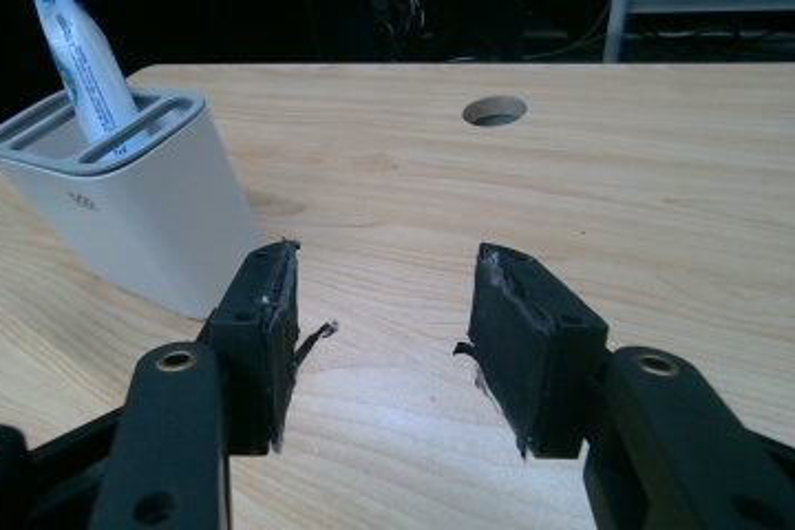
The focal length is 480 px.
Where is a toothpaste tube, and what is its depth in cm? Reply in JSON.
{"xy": [91, 73], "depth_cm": 25.7}
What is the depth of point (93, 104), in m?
0.261
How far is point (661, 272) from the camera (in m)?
0.243
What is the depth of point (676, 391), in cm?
6.2
